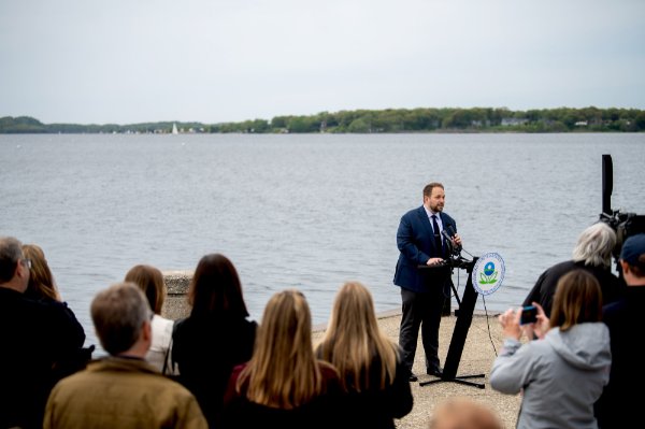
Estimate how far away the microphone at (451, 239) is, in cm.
870.3
